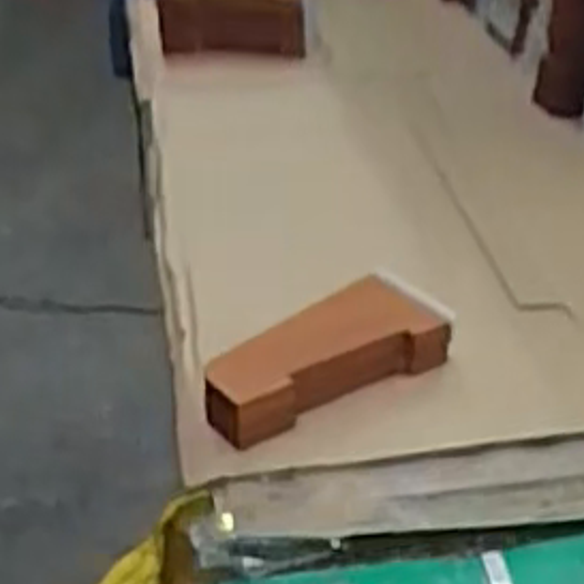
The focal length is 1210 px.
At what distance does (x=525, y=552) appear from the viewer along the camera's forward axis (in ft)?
1.920

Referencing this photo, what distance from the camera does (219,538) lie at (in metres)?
0.585

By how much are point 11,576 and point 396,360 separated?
3.607 ft

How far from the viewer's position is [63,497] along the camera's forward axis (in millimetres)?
1699

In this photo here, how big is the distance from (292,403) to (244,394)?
4.4 centimetres

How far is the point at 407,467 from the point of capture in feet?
2.157

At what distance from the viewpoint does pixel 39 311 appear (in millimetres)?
2470

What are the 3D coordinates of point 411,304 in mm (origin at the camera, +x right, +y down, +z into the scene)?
(71, 8, 720)

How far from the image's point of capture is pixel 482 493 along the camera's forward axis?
0.634 m

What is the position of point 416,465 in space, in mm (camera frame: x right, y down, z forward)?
(68, 96, 659)

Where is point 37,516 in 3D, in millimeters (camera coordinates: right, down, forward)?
(-360, 319, 1718)

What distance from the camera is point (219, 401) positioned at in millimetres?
654

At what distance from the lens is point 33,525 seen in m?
1.720

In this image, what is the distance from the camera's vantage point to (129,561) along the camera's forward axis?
1.051 meters
